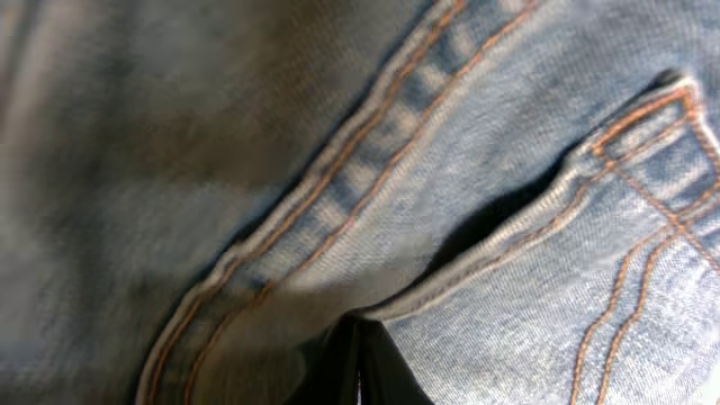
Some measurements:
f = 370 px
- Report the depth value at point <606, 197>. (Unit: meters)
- I'd say 0.113 meters.
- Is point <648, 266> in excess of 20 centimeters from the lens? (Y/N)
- N
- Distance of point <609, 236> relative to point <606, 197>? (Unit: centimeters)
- Around 1.4 centimeters.
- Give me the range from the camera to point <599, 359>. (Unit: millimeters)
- Roughly 129 millimeters.
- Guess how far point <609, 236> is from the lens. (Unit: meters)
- 0.117 meters.
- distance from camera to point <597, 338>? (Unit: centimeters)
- 12.7 centimeters.
